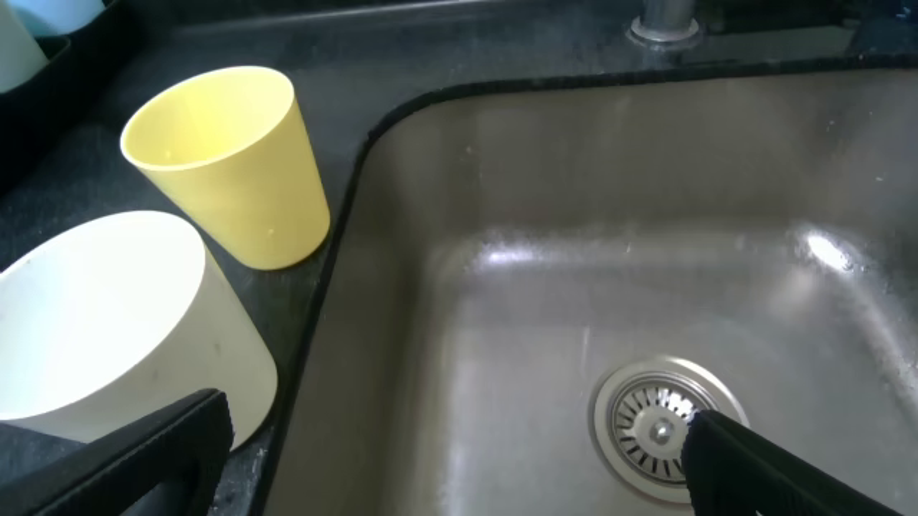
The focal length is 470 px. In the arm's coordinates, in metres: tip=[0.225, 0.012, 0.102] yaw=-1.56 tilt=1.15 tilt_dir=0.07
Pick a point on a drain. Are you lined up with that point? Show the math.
Drain: at (656, 417)
Where the gripper would land, going straight down: below the picture
Offset right in the picture ≈ 0.119 m
Offset up in the picture ≈ 0.097 m
Picture right, in the arm's axes = (cos(yaw), sin(yaw)) = (cos(-1.56), sin(-1.56)) = (0.011, -1.000)
Picture up, in the arm's axes = (-sin(yaw), cos(yaw)) = (1.000, 0.011)
Move = offset right × picture right + offset up × picture up = 0.119 × (0.011, -1.000) + 0.097 × (1.000, 0.011) = (0.098, -0.118) m
Target = tip + move = (0.225, 0.012) + (0.098, -0.118) = (0.323, -0.106) m
Distance to move = √(0.098² + (-0.118)²) = 0.153 m
Lined up (within 0.02 m)? 0.153 ≥ 0.02, so no
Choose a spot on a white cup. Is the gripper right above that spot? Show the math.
White cup: at (124, 330)
Where the gripper would land, going straight down: below the picture
Offset right in the picture ≈ -0.104 m
Offset up in the picture ≈ 0.031 m
Picture right, in the arm's axes = (cos(yaw), sin(yaw)) = (cos(-1.56), sin(-1.56)) = (0.011, -1.000)
Picture up, in the arm's axes = (-sin(yaw), cos(yaw)) = (1.000, 0.011)
Move = offset right × picture right + offset up × picture up = -0.104 × (0.011, -1.000) + 0.031 × (1.000, 0.011) = (0.030, 0.104) m
Target = tip + move = (0.225, 0.012) + (0.030, 0.104) = (0.255, 0.116) m
Distance to move = √(0.030² + 0.104²) = 0.108 m
Lined up (within 0.02 m)? 0.108 ≥ 0.02, so no
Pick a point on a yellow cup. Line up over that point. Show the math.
Yellow cup: at (235, 162)
Where the gripper would land, going straight down: below the picture
Offset right in the picture ≈ -0.100 m
Offset up in the picture ≈ 0.115 m
Picture right, in the arm's axes = (cos(yaw), sin(yaw)) = (cos(-1.56), sin(-1.56)) = (0.011, -1.000)
Picture up, in the arm's axes = (-sin(yaw), cos(yaw)) = (1.000, 0.011)
Move = offset right × picture right + offset up × picture up = -0.100 × (0.011, -1.000) + 0.115 × (1.000, 0.011) = (0.114, 0.101) m
Target = tip + move = (0.225, 0.012) + (0.114, 0.101) = (0.339, 0.113) m
Distance to move = √(0.114² + 0.101²) = 0.152 m
Lined up before moving (within 0.02 m)? 0.152 ≥ 0.02, so no
